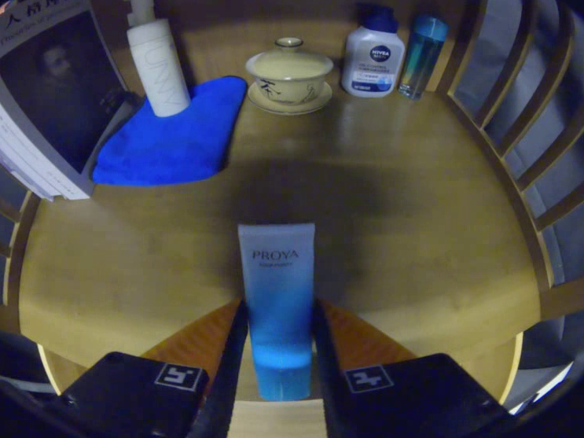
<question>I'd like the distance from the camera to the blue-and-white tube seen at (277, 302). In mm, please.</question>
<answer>about 122 mm</answer>
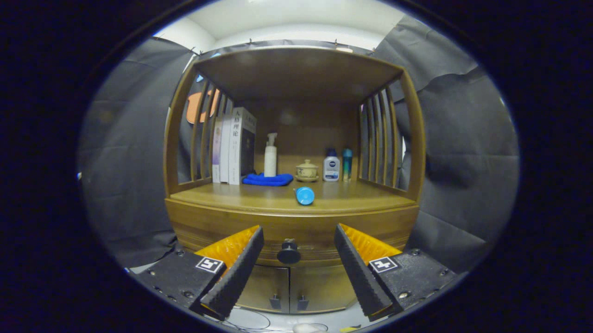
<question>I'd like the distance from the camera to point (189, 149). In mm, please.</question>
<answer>about 839 mm</answer>
